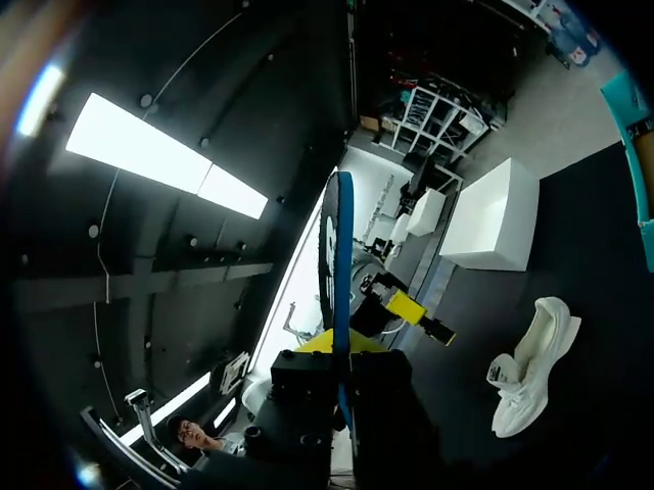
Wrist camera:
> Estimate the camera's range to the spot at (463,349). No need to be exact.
2 feet
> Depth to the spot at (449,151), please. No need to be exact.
14 feet
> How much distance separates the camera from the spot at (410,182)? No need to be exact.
15 feet
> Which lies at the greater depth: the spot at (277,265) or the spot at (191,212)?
The spot at (277,265)
